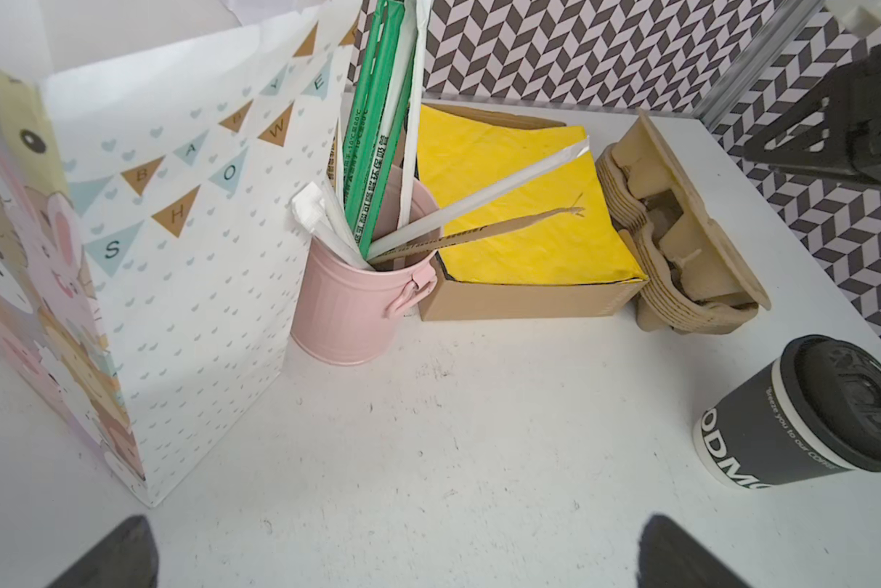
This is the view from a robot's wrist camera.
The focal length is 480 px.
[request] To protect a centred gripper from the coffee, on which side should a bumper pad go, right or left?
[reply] right
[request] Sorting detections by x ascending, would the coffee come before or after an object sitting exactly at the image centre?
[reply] after
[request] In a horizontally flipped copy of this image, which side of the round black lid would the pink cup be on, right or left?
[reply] right
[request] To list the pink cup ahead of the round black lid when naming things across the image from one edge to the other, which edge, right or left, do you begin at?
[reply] left
